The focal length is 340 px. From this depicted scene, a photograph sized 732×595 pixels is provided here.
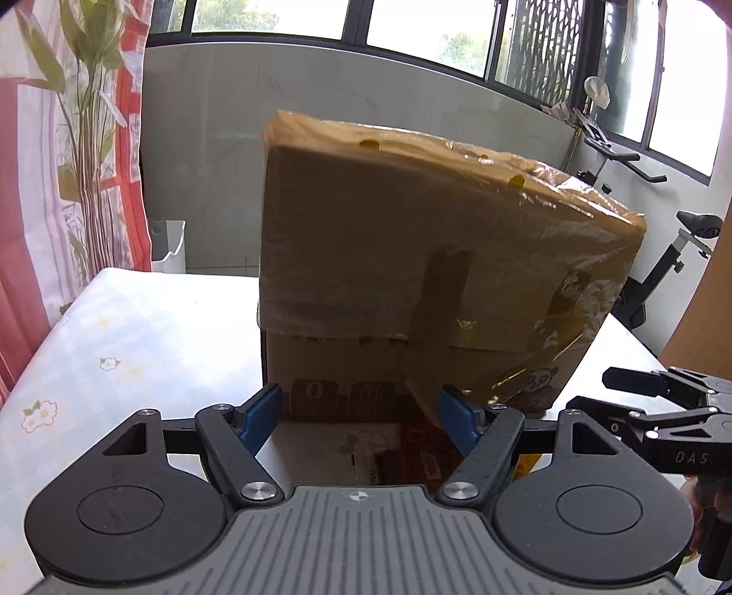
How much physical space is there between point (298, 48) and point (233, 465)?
142.5 centimetres

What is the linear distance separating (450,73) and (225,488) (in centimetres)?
177.9

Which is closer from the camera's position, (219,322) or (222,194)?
(219,322)

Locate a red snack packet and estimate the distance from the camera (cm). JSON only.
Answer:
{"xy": [421, 461], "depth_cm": 24.6}

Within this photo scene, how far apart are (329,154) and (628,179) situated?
1917 mm

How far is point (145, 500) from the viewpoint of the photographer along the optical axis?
5.0 centimetres

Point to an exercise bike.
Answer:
[664,256]

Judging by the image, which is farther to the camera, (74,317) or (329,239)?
(74,317)

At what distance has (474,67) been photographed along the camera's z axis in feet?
4.47

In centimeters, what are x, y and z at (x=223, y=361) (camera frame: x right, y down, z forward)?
(-13.4, 5.0, 31.7)

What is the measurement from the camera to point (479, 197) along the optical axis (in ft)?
0.57

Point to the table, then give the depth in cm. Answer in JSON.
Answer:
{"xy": [137, 338], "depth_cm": 31.7}

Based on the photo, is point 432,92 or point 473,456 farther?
point 432,92

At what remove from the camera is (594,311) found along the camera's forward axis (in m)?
0.24

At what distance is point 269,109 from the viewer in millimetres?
1133

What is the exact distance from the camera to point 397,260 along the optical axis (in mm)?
197

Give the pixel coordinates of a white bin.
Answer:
(174, 242)

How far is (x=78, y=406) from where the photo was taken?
8.85 inches

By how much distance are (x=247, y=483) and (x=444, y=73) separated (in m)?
1.74

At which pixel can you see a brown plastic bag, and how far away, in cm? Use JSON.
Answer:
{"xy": [426, 256], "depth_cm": 19.7}

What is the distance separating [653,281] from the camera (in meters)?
1.05

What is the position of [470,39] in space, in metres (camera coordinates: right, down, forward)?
(0.559, -1.366, 1.266)
